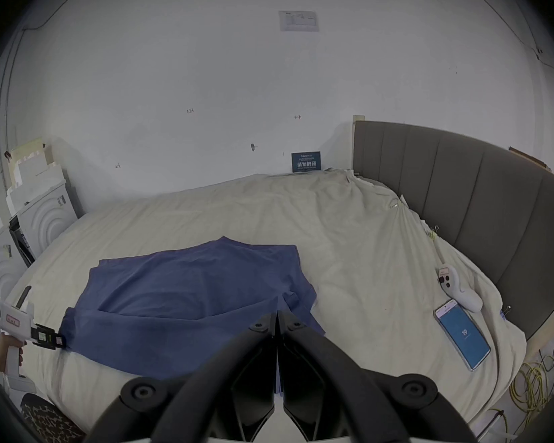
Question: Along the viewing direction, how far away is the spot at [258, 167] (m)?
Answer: 1.124 metres

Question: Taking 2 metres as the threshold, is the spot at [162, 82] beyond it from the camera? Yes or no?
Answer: no

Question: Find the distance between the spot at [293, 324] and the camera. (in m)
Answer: 0.085 metres

